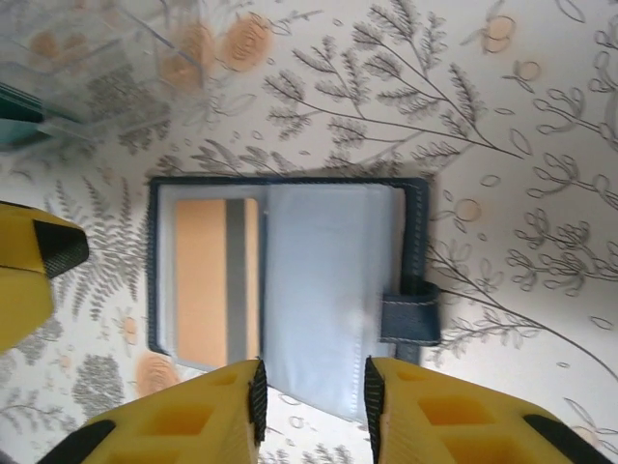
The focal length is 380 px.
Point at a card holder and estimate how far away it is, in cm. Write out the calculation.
Pixel: (333, 300)
Opposite edges: (293, 396), (294, 179)
Apparent size = sqrt((294 - 293)^2 + (396 - 179)^2) = 217 px
Actual size ≈ 10.1 cm
Depth = focal length * actual size / apparent size = 380 * 10.1 / 217 = 17.7 cm
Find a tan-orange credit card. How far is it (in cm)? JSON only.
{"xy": [217, 231], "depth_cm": 18.9}
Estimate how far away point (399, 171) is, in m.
0.160
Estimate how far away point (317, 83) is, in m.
0.176
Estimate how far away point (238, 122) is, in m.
0.197
